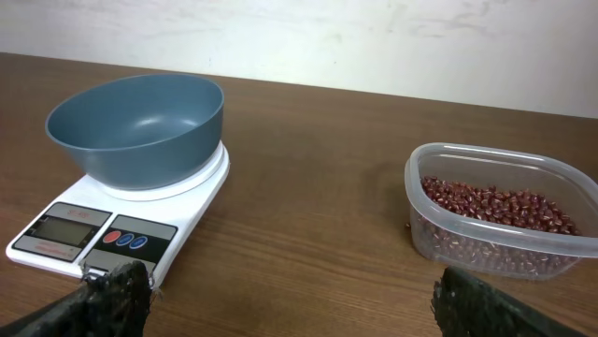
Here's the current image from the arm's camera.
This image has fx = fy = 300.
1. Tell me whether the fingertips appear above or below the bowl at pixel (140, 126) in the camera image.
The fingertips appear below the bowl at pixel (140, 126) in the camera image.
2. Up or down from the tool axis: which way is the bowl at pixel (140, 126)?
The gripper should go down.
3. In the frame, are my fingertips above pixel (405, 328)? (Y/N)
Y.
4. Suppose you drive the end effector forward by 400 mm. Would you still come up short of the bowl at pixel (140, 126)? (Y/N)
N.
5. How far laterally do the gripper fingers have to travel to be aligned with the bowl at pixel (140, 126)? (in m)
Close to 0.20 m to the left.
